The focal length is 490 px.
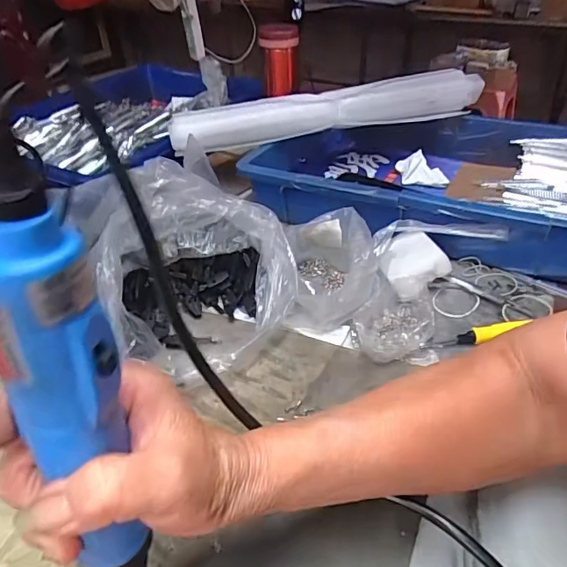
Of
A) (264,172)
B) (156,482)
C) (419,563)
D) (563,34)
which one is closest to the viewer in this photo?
(156,482)

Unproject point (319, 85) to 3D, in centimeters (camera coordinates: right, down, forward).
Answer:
(18.3, -98.5, 240.9)

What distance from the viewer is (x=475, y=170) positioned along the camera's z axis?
26.37 inches

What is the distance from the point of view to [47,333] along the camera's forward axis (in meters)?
0.152

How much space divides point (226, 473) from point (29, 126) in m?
0.685

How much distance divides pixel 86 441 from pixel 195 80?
0.838m

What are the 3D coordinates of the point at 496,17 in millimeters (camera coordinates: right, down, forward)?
(674, -844, 1490)

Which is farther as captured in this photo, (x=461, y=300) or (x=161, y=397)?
(x=461, y=300)

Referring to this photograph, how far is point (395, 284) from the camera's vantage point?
45.4 cm

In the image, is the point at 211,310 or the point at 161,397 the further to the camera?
the point at 211,310

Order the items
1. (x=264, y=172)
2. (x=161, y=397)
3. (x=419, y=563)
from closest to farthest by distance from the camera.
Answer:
(x=161, y=397) → (x=419, y=563) → (x=264, y=172)

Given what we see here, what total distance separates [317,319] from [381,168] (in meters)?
0.353

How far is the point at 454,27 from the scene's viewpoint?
5.221 feet

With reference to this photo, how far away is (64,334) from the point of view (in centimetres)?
15.5

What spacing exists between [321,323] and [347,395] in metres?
0.078

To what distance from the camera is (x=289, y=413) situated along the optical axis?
15.43 inches

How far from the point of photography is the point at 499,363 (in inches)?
10.53

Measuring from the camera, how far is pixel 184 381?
1.336 feet

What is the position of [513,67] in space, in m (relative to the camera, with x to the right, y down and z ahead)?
(0.675, -0.636, 1.384)

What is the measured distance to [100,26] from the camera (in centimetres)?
240.1

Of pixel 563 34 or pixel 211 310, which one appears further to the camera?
pixel 563 34

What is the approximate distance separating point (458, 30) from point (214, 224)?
1.481 m

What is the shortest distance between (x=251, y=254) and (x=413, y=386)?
28.7cm
